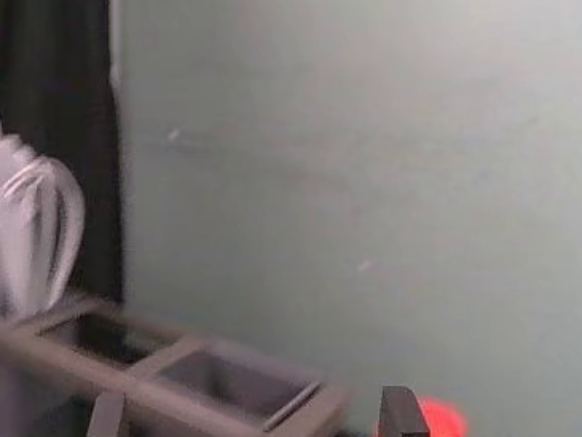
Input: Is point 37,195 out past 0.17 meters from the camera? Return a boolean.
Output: true
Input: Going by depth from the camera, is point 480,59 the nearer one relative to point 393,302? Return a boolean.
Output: true
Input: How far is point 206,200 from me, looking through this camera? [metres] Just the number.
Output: 0.937
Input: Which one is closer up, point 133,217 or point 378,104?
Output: point 378,104
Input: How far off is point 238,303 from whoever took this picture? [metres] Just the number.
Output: 0.946
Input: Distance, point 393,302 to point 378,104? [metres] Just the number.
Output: 0.250
